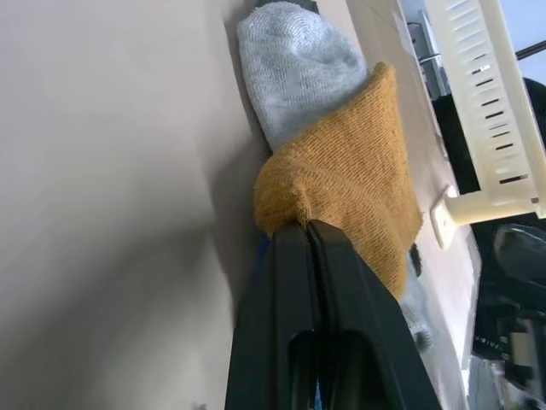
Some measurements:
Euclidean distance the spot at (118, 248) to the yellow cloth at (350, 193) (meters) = 0.077
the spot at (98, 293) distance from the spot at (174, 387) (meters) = 0.031
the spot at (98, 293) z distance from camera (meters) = 0.075
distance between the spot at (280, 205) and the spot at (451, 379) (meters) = 0.254
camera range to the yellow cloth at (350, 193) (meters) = 0.119
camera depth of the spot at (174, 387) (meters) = 0.084
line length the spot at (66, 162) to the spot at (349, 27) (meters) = 0.284
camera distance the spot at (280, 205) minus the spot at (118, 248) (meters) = 0.021
